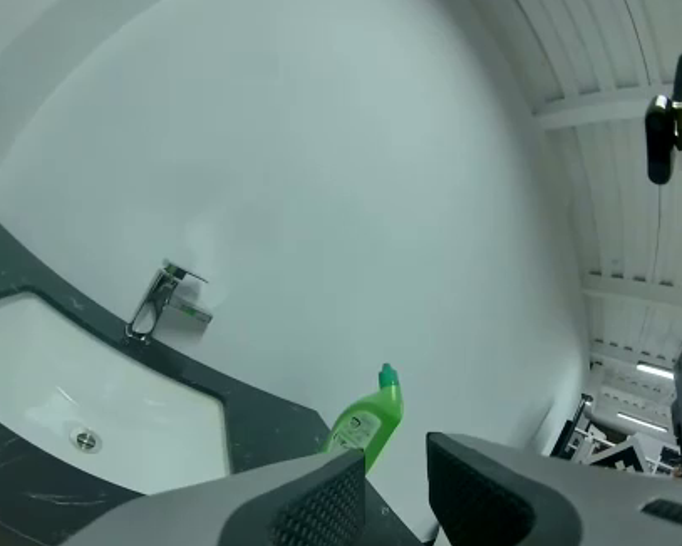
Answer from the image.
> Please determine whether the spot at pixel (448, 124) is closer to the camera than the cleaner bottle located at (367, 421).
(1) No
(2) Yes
(1) No
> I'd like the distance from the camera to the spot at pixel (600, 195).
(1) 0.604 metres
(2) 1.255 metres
(2) 1.255 metres
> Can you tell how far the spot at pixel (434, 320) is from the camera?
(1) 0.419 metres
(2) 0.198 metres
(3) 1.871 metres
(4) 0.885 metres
(4) 0.885 metres
